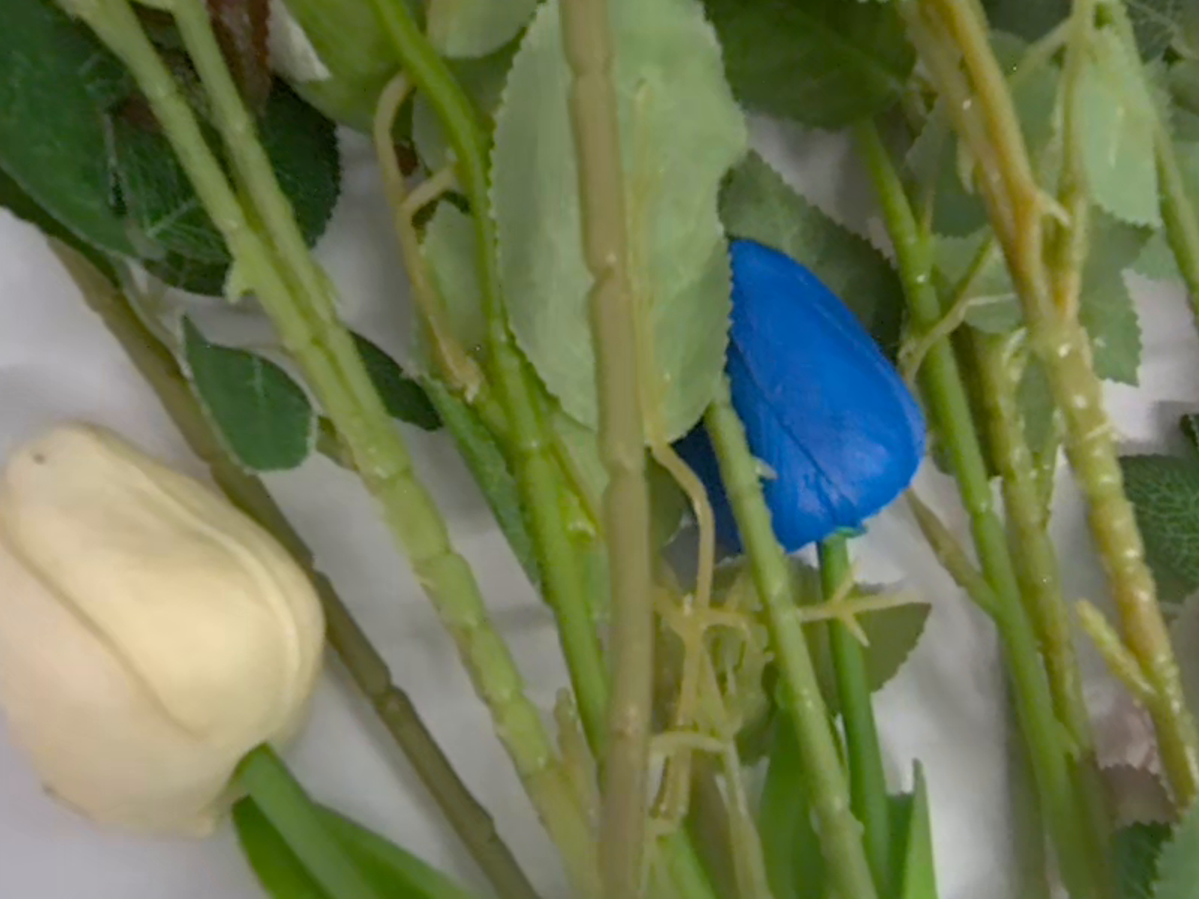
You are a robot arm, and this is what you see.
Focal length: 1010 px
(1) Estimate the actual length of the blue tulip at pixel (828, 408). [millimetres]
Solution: about 36 millimeters
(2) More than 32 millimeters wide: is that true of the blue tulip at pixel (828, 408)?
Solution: no
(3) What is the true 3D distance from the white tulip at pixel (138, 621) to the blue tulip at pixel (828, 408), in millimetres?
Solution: about 84 millimeters
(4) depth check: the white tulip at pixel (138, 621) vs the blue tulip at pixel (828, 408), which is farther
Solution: the blue tulip
